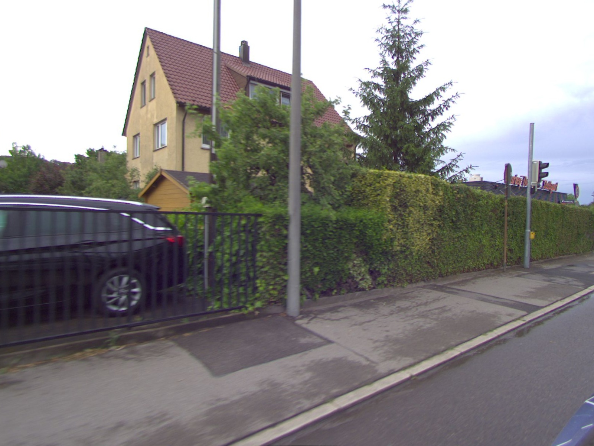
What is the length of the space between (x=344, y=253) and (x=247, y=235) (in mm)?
1705

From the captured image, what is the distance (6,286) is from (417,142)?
12216 mm

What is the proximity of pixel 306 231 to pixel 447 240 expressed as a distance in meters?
4.15

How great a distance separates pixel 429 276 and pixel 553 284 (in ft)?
9.68

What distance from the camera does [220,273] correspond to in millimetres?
5833

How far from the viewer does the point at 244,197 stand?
6.43 m

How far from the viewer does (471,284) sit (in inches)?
309

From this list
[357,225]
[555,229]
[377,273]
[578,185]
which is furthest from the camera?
[578,185]

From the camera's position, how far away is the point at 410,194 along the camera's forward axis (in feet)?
22.8

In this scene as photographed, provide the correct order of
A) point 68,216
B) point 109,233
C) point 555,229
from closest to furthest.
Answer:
point 68,216 < point 109,233 < point 555,229

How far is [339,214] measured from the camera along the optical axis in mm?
5918

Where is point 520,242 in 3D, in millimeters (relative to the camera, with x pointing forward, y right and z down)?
(11100, 6778, 582)

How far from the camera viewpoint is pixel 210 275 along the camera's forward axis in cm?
609

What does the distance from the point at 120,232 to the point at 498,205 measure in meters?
9.29

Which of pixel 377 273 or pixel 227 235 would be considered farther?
pixel 377 273

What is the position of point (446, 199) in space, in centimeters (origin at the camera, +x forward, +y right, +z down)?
(784, 320, -49)

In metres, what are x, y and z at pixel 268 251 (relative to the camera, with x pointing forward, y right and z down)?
(5.06, -0.38, 0.38)

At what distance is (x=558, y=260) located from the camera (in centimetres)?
1298

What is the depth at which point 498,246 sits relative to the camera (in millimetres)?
9911

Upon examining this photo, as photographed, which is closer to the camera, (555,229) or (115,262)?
(115,262)

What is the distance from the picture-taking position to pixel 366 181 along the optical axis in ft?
22.7

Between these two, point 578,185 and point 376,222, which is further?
point 578,185

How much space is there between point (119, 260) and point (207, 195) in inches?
67.6
